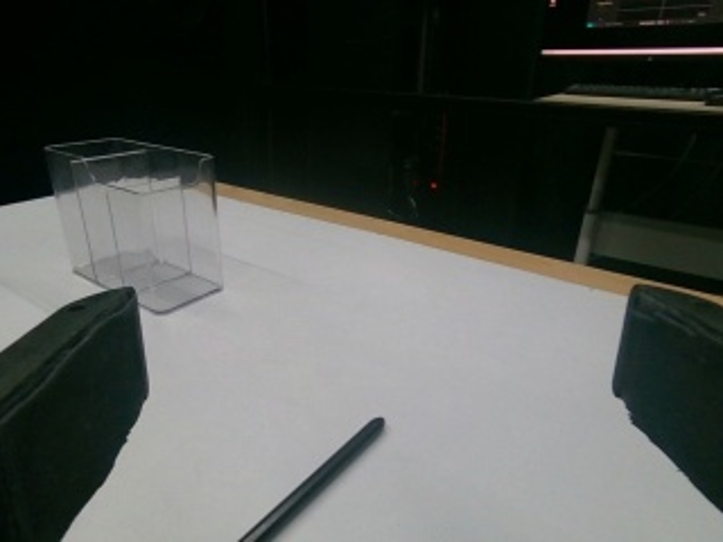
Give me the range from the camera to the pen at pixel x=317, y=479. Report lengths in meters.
0.203 m.

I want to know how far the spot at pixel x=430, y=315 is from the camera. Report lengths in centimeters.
35.2 cm.

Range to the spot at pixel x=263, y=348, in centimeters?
30.1 cm.

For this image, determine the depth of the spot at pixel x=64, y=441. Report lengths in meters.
0.064 m.

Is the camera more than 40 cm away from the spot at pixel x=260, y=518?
No.

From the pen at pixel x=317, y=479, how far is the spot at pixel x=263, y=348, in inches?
4.5 in.

